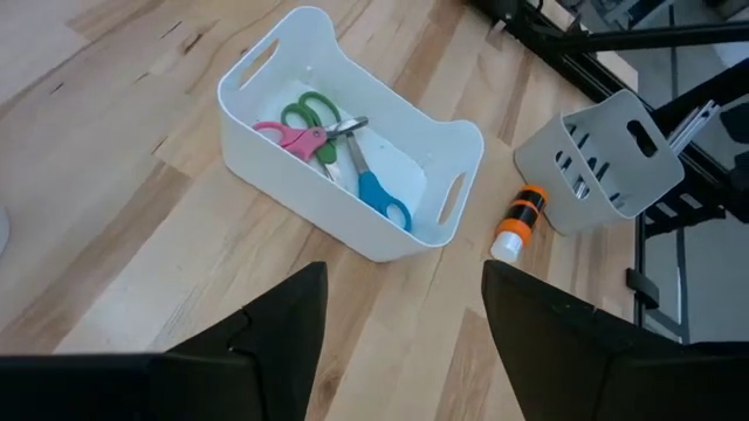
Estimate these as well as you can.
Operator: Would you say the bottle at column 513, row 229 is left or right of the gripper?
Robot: I'd say right.
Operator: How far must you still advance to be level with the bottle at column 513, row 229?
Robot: 26.6 cm.
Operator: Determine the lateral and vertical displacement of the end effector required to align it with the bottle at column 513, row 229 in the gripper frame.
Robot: It's 12.9 cm right and 9.3 cm down in the gripper's frame.
